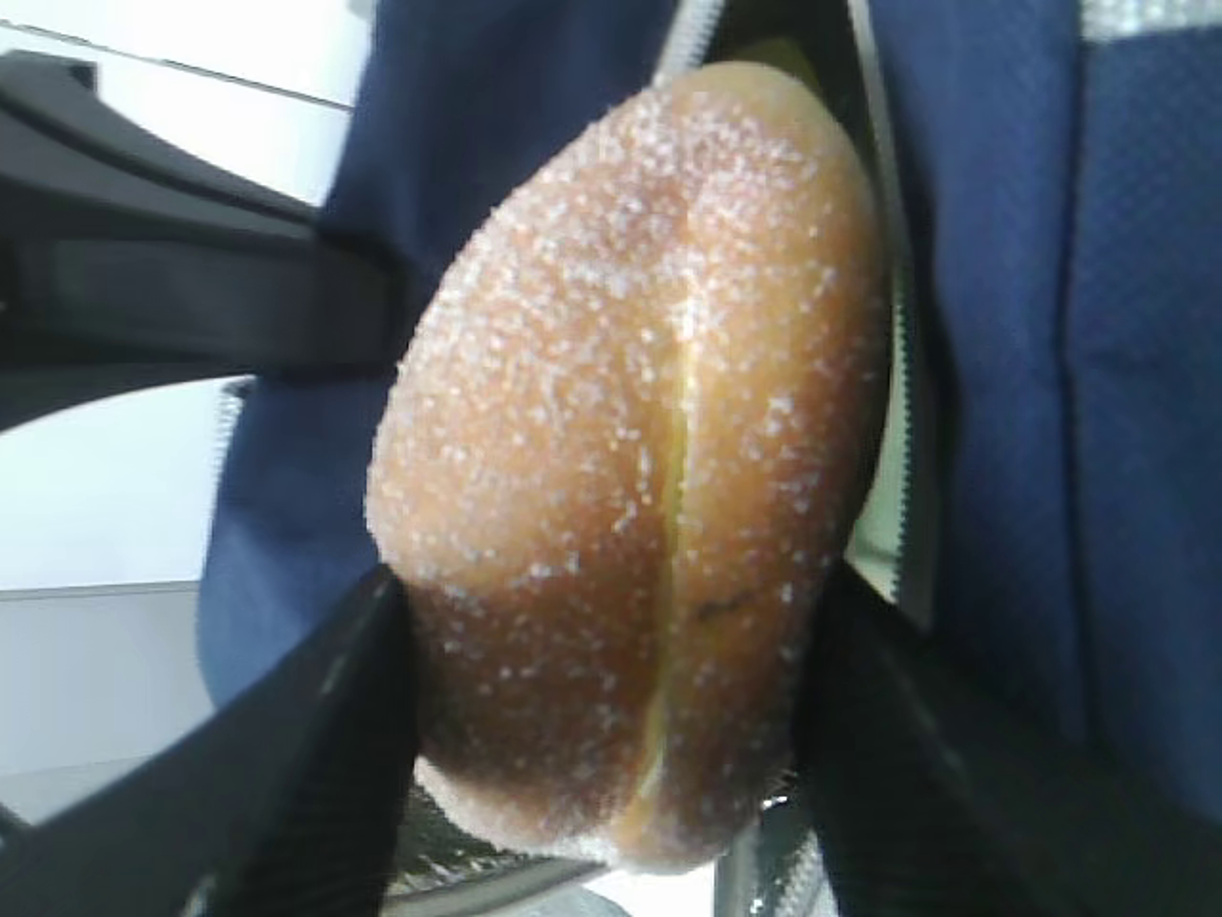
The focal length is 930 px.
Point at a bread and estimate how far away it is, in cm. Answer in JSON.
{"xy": [625, 447], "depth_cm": 10.0}
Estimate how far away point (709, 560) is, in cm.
9.9
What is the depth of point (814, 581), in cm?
10.3
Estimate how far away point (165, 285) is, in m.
0.185
